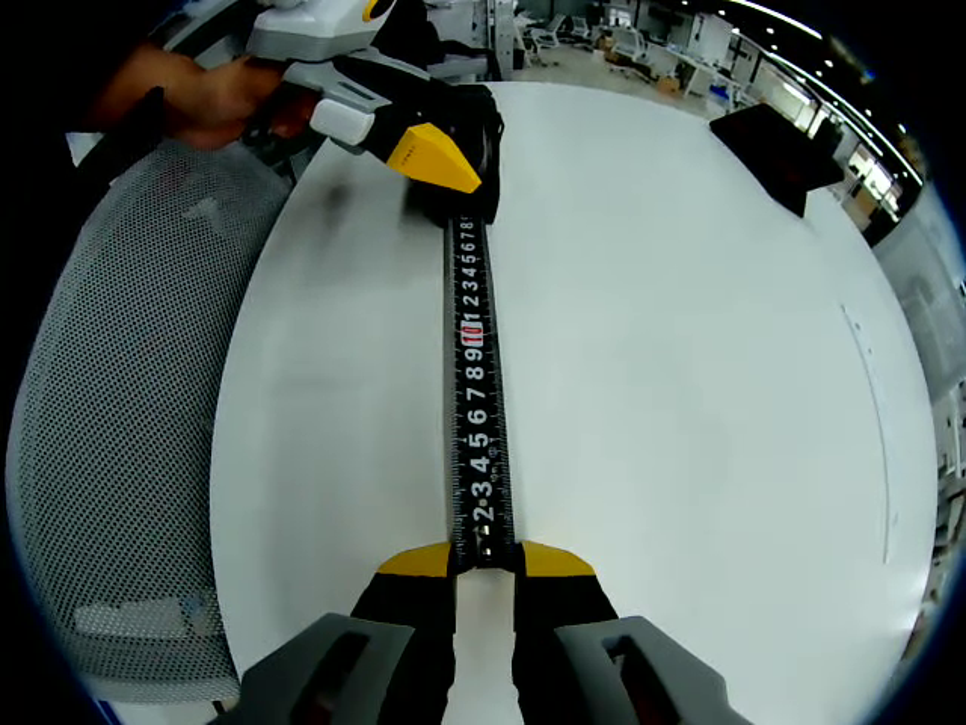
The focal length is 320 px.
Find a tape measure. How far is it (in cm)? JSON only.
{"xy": [485, 539], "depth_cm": 10.6}
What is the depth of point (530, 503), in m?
0.132
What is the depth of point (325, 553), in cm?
12.3
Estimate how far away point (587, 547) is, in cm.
12.4
